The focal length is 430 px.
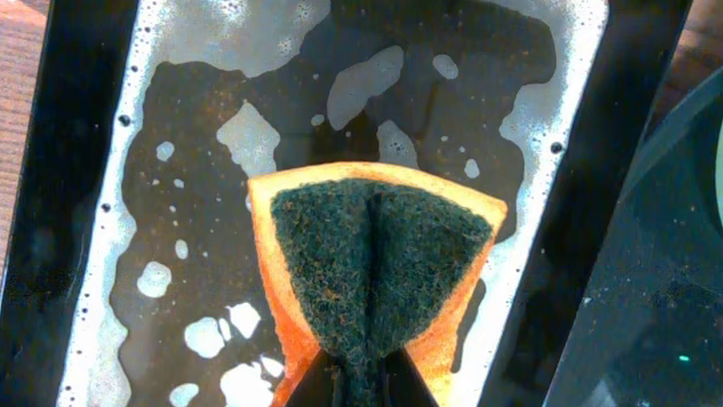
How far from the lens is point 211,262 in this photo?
0.577 ft

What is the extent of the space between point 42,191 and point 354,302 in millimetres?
121

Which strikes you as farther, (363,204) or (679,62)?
(679,62)

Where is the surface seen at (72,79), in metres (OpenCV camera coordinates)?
(-0.095, -0.041, 0.141)

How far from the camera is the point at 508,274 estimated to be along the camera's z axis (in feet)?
0.593

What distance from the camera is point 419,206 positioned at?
9.2 centimetres

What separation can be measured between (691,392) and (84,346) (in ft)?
0.870

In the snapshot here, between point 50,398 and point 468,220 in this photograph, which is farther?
point 50,398

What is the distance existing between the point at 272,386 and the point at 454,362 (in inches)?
3.09

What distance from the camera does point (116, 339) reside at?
0.582ft

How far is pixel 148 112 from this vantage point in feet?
0.548

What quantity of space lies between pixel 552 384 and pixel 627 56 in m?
0.120

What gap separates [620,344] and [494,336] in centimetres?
5.8

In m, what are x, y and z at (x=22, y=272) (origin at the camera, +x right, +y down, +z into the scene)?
(-0.113, 0.023, 0.142)

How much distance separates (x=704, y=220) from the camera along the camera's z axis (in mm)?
182

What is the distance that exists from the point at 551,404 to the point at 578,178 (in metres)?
0.102

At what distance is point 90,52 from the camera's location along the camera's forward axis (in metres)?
0.146

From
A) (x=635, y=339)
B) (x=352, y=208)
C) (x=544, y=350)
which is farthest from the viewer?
(x=635, y=339)

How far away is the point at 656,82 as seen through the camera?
0.138 m

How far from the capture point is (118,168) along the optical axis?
0.169 metres

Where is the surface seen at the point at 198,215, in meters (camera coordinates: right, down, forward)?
(-0.066, 0.005, 0.173)

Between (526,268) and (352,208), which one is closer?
(352,208)

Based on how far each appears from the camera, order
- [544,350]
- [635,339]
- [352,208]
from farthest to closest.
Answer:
[635,339] > [544,350] > [352,208]
